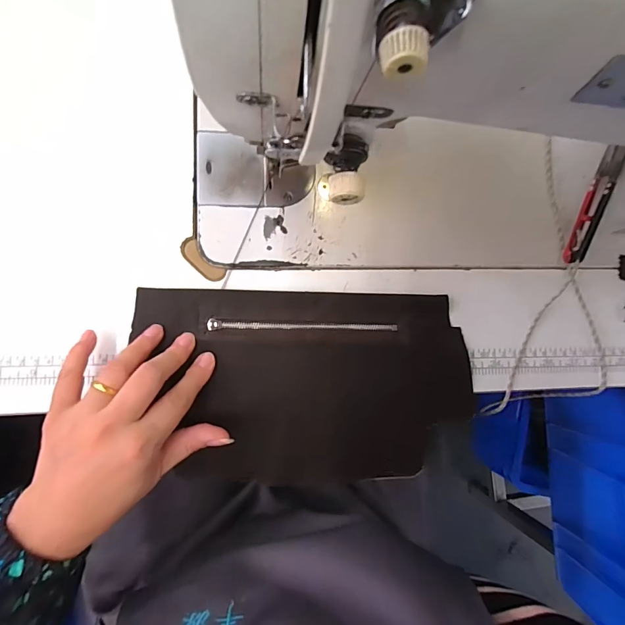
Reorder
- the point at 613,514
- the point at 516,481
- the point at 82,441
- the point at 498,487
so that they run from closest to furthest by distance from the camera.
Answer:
the point at 82,441
the point at 613,514
the point at 516,481
the point at 498,487

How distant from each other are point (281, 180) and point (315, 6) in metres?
0.198

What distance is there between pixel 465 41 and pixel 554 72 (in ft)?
0.147

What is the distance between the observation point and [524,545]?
1.041m

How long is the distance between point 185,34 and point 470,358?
1.006 feet

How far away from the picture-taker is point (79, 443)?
0.788ft

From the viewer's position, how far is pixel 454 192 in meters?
0.355

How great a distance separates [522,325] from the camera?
1.122 ft

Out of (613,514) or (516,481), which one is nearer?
(613,514)

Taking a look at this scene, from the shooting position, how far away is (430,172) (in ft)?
1.147

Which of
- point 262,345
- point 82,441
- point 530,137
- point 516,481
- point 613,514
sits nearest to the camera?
point 82,441

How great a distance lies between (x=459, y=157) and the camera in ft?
1.150

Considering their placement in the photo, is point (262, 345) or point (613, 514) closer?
point (262, 345)

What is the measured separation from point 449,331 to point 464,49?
0.235 meters

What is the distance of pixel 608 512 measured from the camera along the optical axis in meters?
0.487

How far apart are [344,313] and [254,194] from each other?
12.9cm

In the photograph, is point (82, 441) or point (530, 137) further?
point (530, 137)

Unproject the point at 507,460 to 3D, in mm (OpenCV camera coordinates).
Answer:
(401, 305, 777)

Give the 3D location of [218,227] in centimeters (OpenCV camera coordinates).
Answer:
(-8.0, -7.3, 32.2)

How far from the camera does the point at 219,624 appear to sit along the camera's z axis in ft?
0.810

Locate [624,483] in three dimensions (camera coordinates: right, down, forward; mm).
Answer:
(383, 210, 465)

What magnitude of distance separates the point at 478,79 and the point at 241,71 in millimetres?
98

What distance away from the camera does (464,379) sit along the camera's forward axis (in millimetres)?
332
